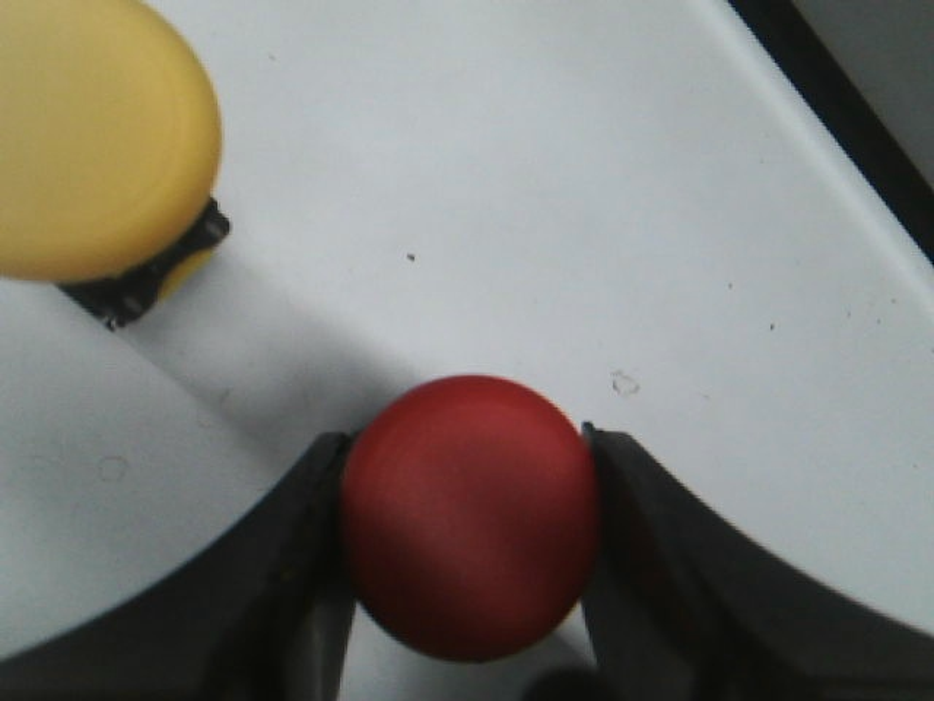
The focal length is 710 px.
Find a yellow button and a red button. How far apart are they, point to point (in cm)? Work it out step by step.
Yellow button: pixel (108, 102), depth ≈ 8.5 cm
Red button: pixel (472, 514), depth ≈ 10.1 cm
Gap across the image ≈ 6.8 cm
Depth gap = 10.1 - 8.5 = 1.6 cm
Total distance = sqrt(gap across the image^2 + depth gap^2) = sqrt(6.8^2 + 1.6^2) = 7.0 cm
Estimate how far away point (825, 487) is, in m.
0.225
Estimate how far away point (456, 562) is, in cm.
9.9
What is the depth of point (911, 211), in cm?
24.9
